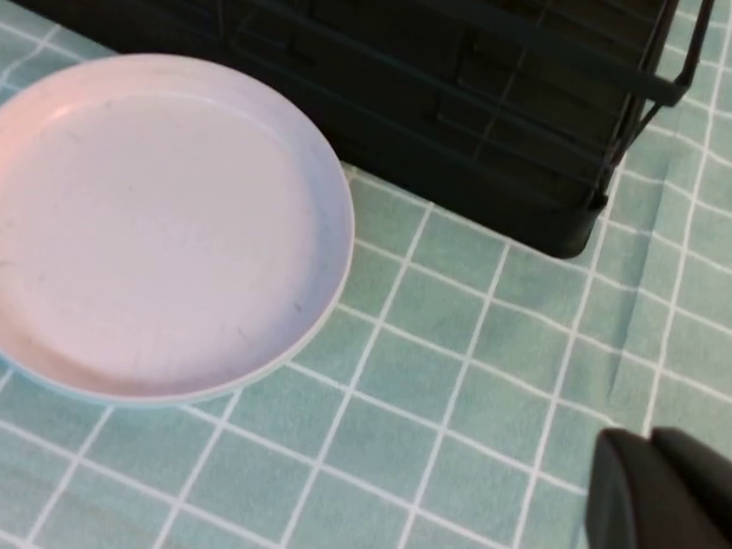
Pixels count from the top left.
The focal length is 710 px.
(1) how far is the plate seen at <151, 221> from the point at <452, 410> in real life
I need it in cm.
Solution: 18.4
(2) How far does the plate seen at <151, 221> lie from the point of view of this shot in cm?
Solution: 37.2
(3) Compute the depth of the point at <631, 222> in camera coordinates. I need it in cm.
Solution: 44.4
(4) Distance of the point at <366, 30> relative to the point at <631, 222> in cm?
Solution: 20.3
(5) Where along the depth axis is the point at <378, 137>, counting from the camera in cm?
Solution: 40.4
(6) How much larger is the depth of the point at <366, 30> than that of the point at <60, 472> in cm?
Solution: 13.5
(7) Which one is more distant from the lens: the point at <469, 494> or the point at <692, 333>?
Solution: point at <692, 333>
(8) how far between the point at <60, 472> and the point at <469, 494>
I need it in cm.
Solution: 19.0
